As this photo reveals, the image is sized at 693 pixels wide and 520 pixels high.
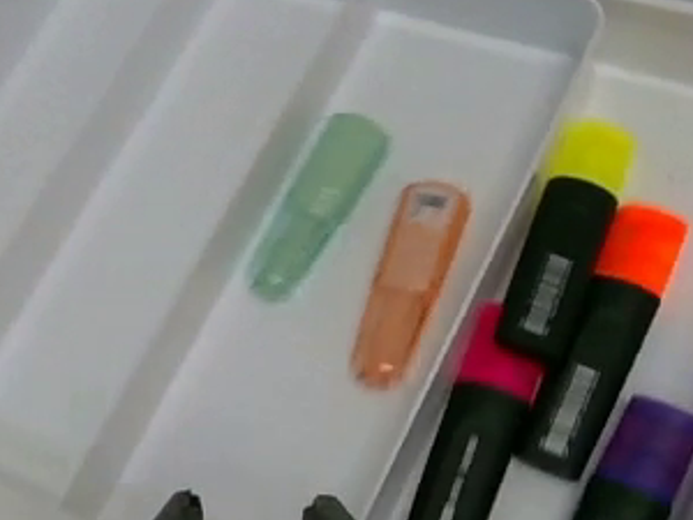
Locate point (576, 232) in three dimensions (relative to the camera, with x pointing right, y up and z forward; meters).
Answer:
(0.081, 0.009, 0.335)

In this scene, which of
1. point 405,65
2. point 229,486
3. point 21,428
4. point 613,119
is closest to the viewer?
point 229,486

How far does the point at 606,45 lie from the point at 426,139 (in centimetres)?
7.8

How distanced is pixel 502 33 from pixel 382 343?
0.484 feet

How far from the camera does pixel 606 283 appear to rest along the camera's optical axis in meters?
0.33

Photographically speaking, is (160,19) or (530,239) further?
(160,19)

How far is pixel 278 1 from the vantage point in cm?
43.9

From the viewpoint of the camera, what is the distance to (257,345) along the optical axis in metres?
0.36

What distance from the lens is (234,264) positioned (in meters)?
0.37

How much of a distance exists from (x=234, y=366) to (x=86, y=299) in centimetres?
7.5

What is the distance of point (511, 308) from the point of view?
322 millimetres

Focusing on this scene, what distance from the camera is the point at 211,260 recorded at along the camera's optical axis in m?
0.37

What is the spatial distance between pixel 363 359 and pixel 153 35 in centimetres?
18.4

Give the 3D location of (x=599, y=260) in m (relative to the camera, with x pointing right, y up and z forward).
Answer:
(0.090, -0.001, 0.337)

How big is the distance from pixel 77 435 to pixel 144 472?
0.03 metres

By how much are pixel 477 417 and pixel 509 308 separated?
0.04m

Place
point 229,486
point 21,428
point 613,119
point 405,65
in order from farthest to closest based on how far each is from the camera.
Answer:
1. point 405,65
2. point 613,119
3. point 21,428
4. point 229,486

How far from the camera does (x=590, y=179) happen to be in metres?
0.35

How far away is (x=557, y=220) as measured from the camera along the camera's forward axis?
0.34 meters

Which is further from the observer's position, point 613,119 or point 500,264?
point 613,119

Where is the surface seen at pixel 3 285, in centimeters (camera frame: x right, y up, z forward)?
(-14.4, -1.0, 37.3)

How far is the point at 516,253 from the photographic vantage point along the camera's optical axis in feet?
1.15

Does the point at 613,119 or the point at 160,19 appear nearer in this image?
the point at 613,119
